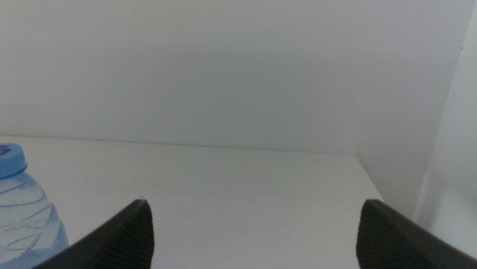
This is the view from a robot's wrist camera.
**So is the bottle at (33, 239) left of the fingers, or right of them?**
Pretty sure it's left.

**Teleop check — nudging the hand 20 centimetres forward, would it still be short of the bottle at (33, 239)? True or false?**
False

